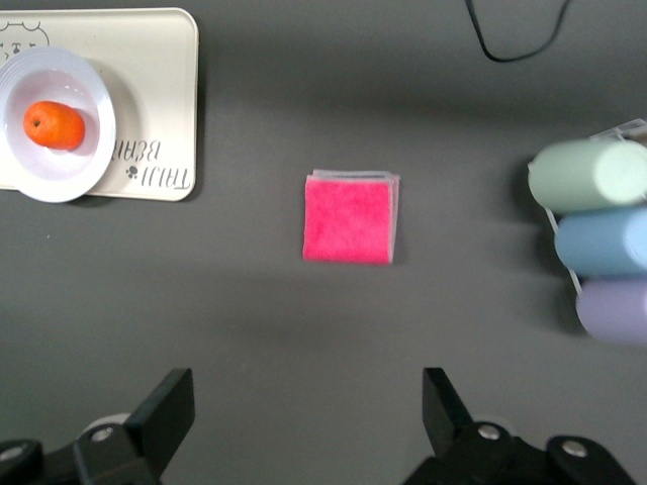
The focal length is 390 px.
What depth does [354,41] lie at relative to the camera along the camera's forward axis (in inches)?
19.97

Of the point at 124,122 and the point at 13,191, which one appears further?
the point at 13,191

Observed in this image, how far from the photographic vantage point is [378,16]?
0.498 m

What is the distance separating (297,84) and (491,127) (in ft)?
0.850

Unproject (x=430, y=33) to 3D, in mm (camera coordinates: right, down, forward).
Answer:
(131, -265, 490)

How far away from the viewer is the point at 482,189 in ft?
1.640

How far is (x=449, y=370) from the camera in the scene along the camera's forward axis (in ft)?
1.753

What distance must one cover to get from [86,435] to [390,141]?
47.3 cm

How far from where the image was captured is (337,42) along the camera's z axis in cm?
51.1

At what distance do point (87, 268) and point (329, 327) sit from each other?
398 millimetres

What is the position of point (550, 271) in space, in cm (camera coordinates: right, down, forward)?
(28.6, 3.5, 49.7)

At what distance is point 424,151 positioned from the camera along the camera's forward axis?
507 millimetres

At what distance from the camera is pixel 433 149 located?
1.656ft

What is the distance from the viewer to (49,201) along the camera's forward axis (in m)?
0.578

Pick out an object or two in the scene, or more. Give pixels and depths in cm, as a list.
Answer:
- plate (25, 171): 58.8 cm
- orange (54, 125): 54.0 cm

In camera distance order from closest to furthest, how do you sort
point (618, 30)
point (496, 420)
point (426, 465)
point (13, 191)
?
point (426, 465)
point (618, 30)
point (496, 420)
point (13, 191)

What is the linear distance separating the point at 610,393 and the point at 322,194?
0.453 m

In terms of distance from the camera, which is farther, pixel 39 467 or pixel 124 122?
pixel 124 122
